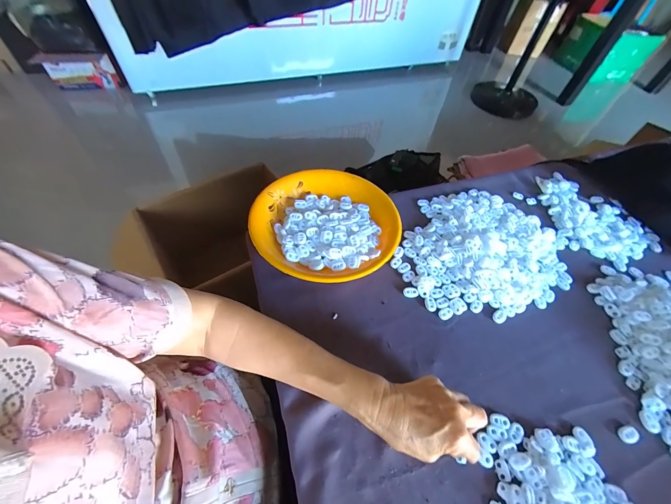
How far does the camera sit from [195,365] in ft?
1.169

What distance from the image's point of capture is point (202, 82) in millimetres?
2207

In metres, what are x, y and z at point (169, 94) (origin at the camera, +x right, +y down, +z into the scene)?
(-1.215, -1.149, 2.085)

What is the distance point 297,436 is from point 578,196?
0.715 metres

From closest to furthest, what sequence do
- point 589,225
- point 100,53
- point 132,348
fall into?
point 132,348 → point 589,225 → point 100,53

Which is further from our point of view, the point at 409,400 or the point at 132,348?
the point at 409,400

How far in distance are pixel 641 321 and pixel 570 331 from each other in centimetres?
10.2

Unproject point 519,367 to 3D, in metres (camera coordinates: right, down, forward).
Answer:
(0.247, 0.156, 0.383)

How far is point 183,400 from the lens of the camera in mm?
303

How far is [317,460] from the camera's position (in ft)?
1.005

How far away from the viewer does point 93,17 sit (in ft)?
5.346

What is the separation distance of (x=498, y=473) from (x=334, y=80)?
8.677 ft

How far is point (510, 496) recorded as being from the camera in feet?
0.975

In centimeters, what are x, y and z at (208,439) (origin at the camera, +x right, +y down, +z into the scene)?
(-12.3, 18.2, 27.7)

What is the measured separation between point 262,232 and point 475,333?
1.154ft

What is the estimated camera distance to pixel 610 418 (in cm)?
35.3

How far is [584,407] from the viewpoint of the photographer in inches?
14.11

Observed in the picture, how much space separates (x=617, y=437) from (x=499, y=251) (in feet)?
0.889

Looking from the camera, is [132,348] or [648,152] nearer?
[132,348]

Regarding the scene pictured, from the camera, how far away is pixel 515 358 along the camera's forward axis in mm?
390

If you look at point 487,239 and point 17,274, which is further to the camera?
point 487,239

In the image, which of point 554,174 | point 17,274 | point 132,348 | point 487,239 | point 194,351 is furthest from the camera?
point 554,174

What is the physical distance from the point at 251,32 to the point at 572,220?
246.4 centimetres
